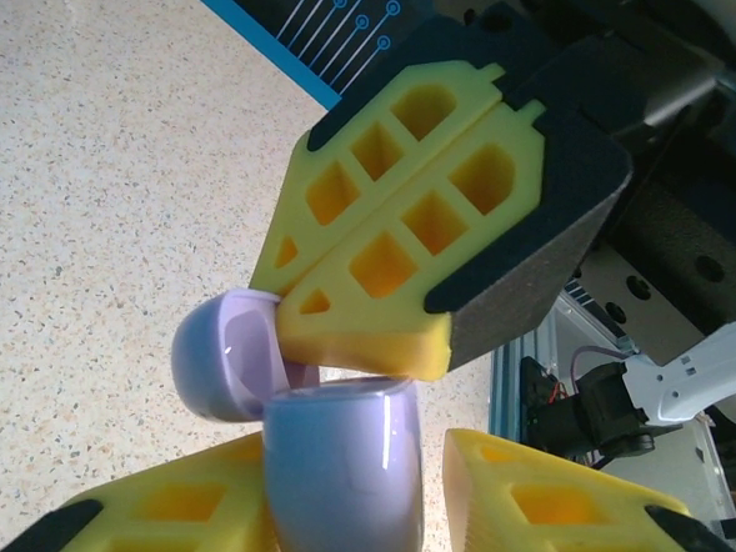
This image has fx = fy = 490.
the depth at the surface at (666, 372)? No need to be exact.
~450 mm.
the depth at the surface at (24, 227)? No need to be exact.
~321 mm.
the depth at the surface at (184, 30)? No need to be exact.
~523 mm.
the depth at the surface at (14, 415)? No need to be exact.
~269 mm.
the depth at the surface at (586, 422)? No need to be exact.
~517 mm.
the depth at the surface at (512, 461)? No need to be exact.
~73 mm.
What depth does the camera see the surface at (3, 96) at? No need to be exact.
~355 mm.
